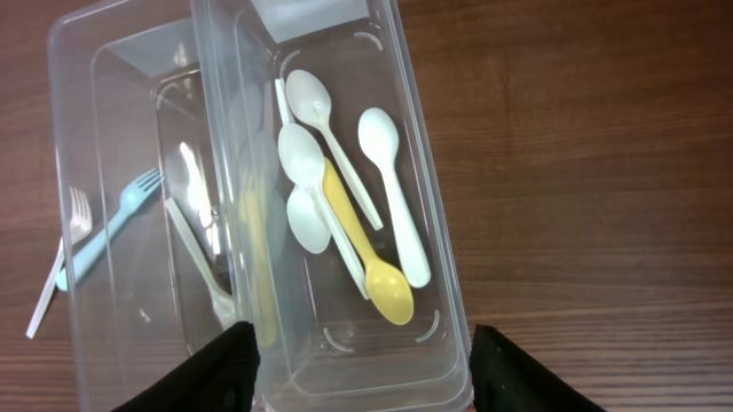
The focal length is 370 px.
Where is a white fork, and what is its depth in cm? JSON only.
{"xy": [80, 227], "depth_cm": 37.8}
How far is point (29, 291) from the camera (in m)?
0.381
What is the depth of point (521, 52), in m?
0.318
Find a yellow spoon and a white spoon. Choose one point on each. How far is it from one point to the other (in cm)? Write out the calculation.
Yellow spoon: pixel (387, 287), depth ≈ 29.8 cm
White spoon: pixel (378, 131), depth ≈ 31.2 cm
Difference across the image ≈ 12.9 cm
Depth difference = 31.2 - 29.8 = 1.4 cm
Straight-line distance = √(difference across the image² + depth difference²) = √(12.9² + 1.4²) = 13.0 cm
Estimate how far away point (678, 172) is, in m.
0.287
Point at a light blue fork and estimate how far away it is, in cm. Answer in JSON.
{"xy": [141, 189], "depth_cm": 37.0}
